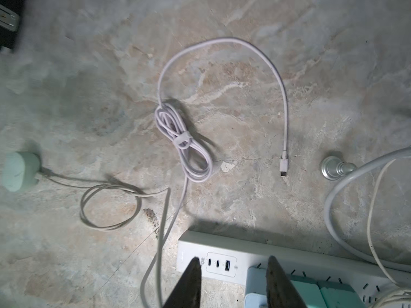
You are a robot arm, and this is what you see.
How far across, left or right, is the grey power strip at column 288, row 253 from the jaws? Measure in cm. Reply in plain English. The lateral shift required before the jaws line up with the grey power strip at column 288, row 253 is 7.6cm right.
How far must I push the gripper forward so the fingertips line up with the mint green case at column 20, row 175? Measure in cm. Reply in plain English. In the pointing direction, the distance still to close between the jaws and the mint green case at column 20, row 175 is 18.3cm.
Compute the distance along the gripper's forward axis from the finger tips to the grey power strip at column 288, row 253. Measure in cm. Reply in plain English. In the gripper's forward direction, the gap from the tips to the grey power strip at column 288, row 253 measures 10.5cm.
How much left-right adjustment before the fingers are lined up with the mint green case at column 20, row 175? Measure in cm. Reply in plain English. I need to move sideways to line up with the mint green case at column 20, row 175, and the move is 32.9cm left.
